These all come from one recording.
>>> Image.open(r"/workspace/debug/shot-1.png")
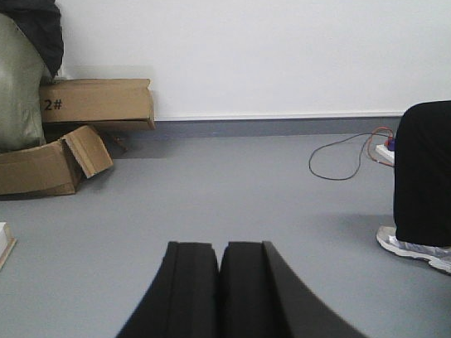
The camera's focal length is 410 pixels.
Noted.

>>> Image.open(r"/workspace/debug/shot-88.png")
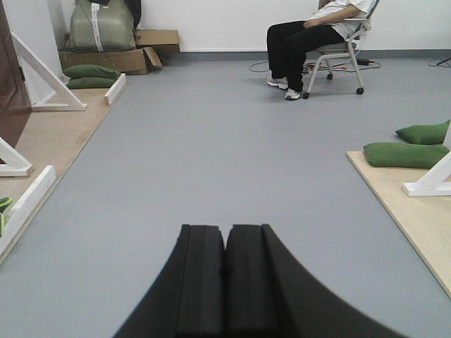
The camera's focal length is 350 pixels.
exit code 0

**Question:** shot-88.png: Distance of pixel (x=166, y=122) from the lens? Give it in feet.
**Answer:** 8.3 feet.

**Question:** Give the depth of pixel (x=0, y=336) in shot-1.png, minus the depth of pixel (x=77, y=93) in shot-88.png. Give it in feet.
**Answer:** -6.1 feet.

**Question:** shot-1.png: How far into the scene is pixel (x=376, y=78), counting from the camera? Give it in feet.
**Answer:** 7.1 feet.

